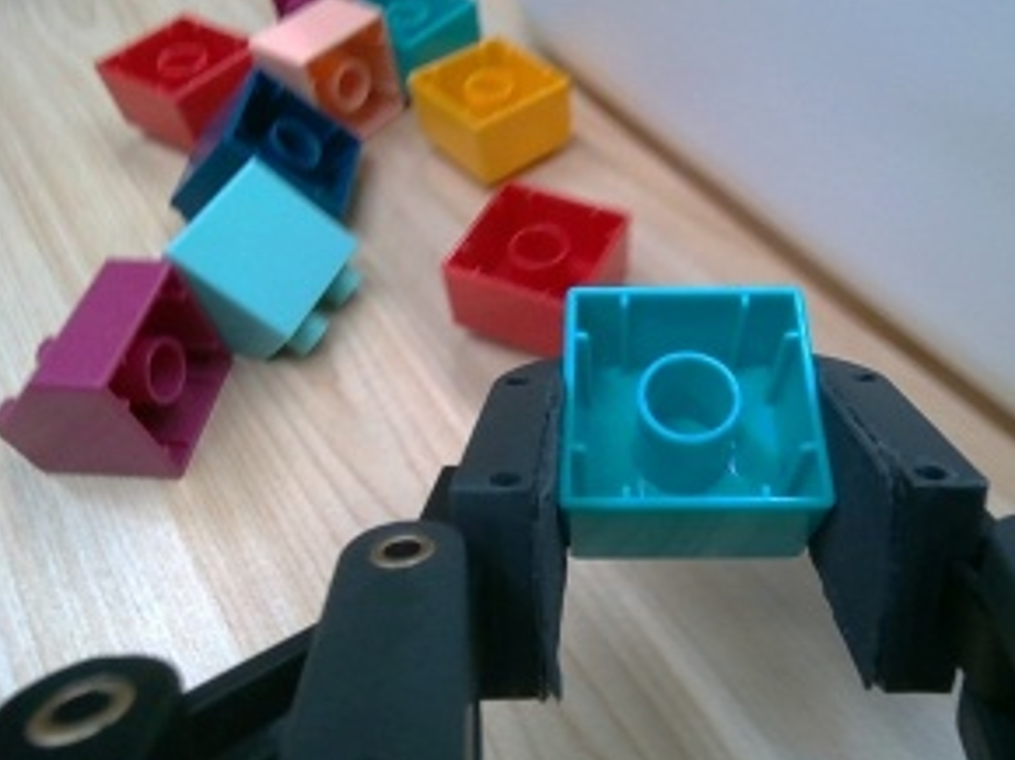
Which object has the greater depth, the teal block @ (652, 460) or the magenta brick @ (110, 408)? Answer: magenta brick
